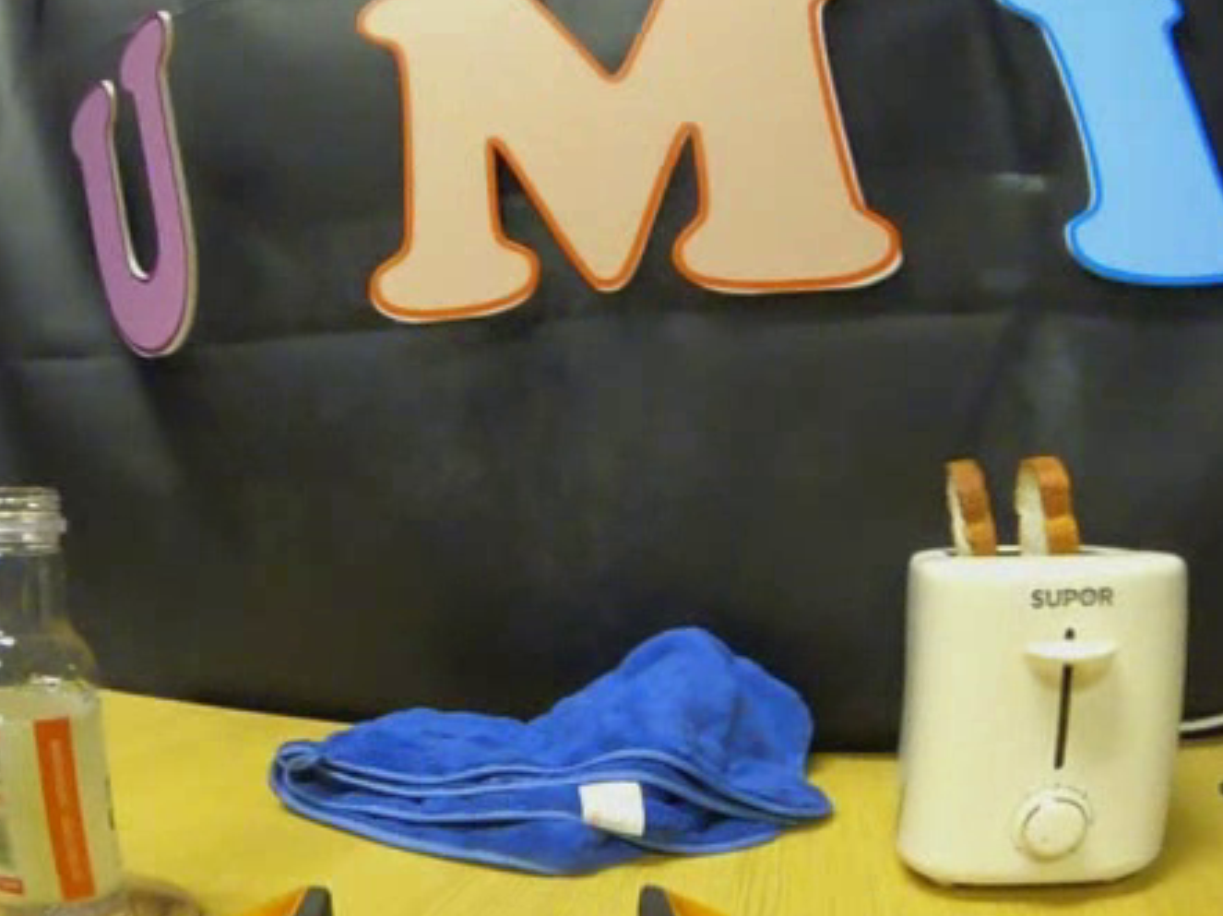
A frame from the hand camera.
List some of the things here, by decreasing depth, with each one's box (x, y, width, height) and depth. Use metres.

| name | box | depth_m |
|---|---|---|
| purple letter U | [69, 11, 127, 346] | 0.714 |
| blue towel | [268, 625, 562, 249] | 0.492 |
| bread slice | [1015, 457, 64, 96] | 0.420 |
| white toaster | [896, 548, 291, 338] | 0.333 |

